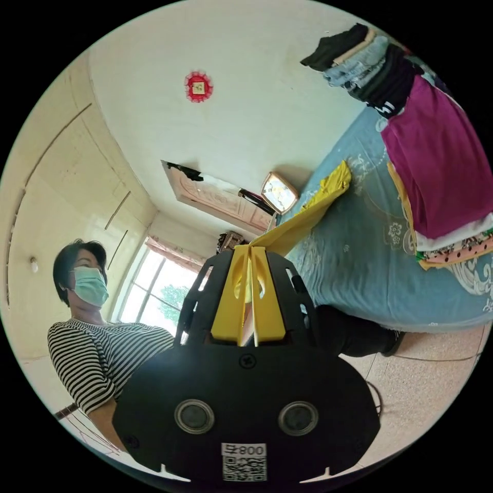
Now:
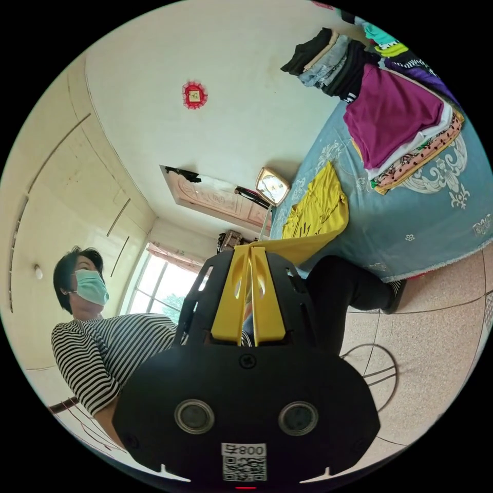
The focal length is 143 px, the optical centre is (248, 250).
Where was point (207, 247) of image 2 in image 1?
[207, 246]
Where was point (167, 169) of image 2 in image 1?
[169, 165]
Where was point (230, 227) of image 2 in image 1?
[232, 228]
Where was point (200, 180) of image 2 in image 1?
[202, 179]
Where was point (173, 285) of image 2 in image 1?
[170, 282]
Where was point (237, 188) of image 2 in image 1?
[241, 190]
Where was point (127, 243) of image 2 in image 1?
[126, 237]
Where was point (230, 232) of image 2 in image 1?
[231, 234]
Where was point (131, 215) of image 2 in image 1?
[131, 208]
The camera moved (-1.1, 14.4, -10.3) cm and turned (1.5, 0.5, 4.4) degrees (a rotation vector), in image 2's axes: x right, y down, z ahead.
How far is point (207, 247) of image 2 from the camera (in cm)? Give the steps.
Same point in image 1: (207, 246)
Lens distortion: small
With the camera's turn undone = (207, 246) rotated by (-1.5, -0.5, -4.4) degrees = (206, 253)
Parallax in y = 253 - 247 = 6 px, too small to triangulate
Estimated depth ≈ 362.7 cm
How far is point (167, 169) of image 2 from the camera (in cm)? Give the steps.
Same point in image 1: (169, 165)
Lens distortion: too large to triangulate
Estimated depth ≈ 178.4 cm
